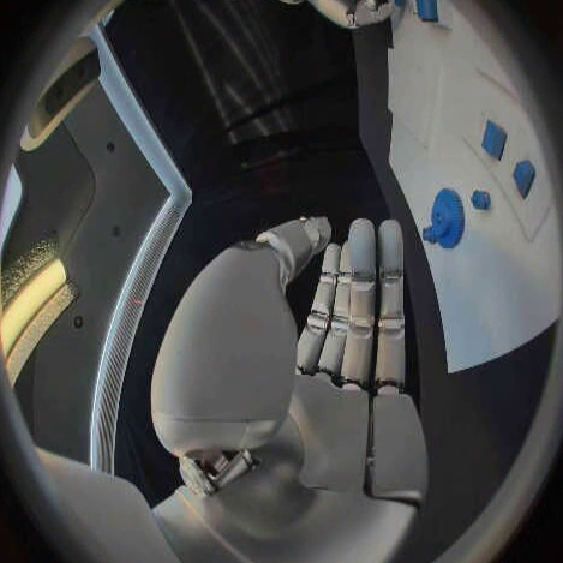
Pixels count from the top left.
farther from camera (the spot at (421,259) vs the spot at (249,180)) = The spot at (249,180).
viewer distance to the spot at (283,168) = 110.5 centimetres.
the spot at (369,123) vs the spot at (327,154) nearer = The spot at (369,123).
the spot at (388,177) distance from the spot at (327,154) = 84.8 centimetres.
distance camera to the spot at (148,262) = 115.3 centimetres.
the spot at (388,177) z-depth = 33.1 centimetres.
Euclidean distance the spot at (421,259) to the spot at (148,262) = 171.5 centimetres.
